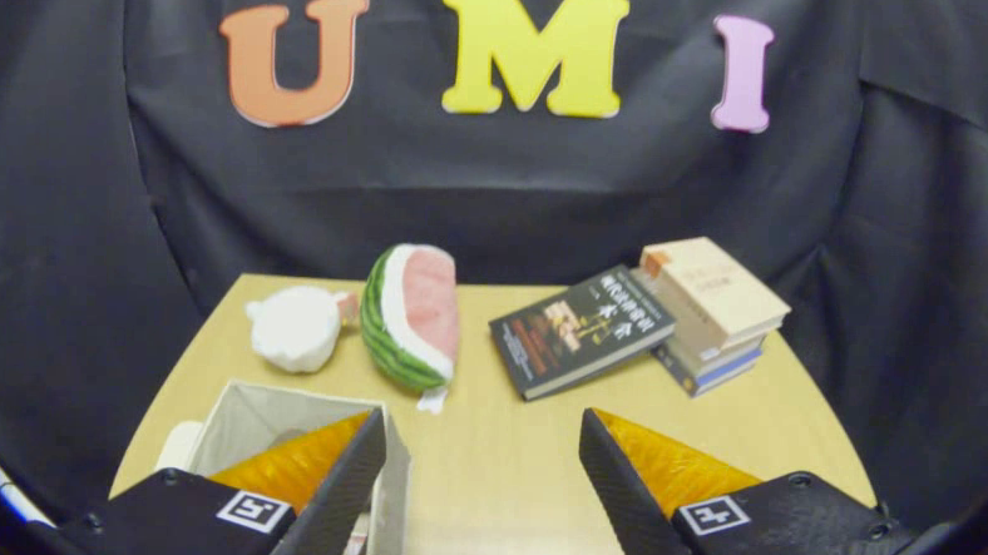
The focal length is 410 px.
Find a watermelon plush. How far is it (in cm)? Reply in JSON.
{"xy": [406, 302], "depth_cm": 55.8}
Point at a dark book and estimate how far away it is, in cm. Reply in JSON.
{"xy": [602, 321], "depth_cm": 59.2}
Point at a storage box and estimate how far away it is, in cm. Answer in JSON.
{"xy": [262, 415], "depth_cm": 36.3}
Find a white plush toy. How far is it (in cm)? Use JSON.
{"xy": [301, 318], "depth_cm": 55.4}
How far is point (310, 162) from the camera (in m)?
0.772
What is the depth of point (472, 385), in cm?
58.1
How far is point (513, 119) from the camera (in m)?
0.755
